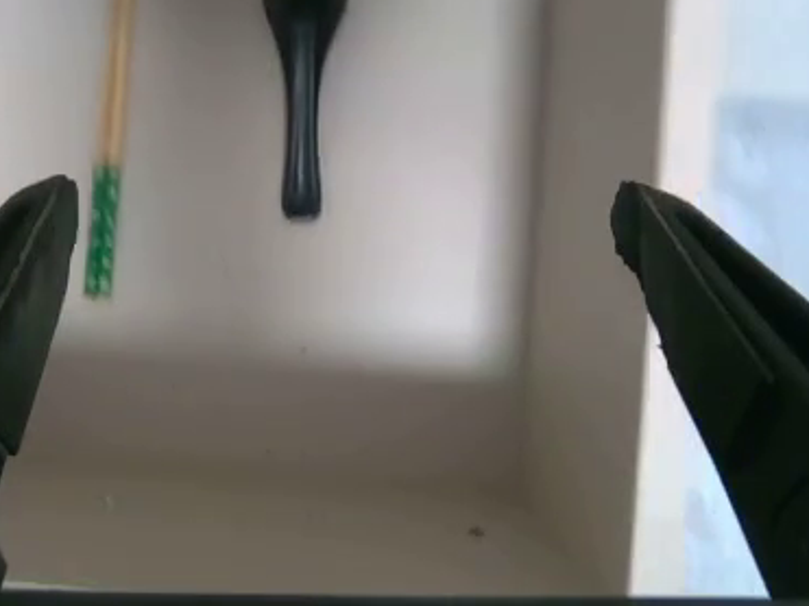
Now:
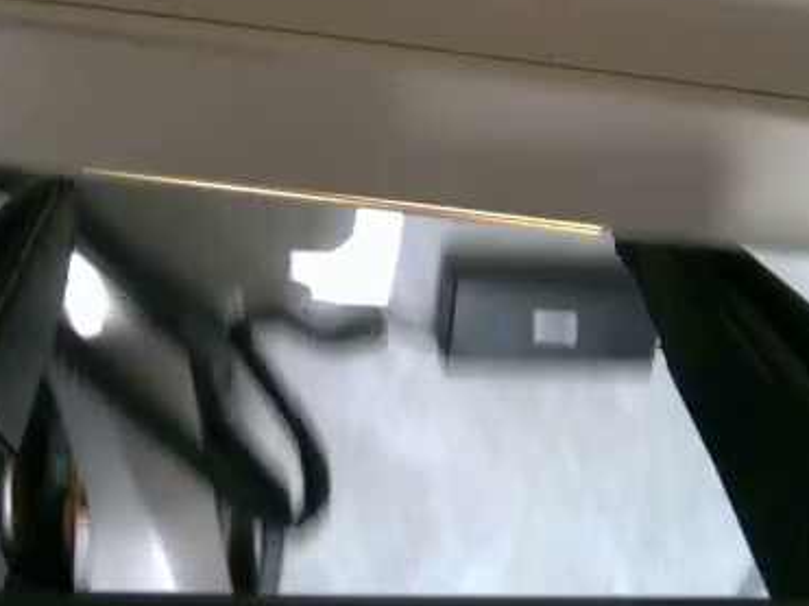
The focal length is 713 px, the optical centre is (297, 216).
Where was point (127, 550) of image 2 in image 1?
out of view
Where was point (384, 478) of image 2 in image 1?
out of view
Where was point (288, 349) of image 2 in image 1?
out of view
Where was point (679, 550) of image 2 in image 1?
out of view
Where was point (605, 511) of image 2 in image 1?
out of view
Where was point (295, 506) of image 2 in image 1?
out of view
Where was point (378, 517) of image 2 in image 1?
out of view
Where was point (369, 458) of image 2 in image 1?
out of view
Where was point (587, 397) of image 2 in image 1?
out of view
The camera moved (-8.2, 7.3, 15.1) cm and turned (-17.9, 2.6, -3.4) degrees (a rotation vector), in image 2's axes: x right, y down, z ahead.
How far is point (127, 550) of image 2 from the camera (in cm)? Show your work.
In image 1: out of view, so can't triangulate
Depth ≈ 50.2 cm
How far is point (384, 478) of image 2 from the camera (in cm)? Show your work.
In image 1: out of view, so can't triangulate
Depth ≈ 75.9 cm
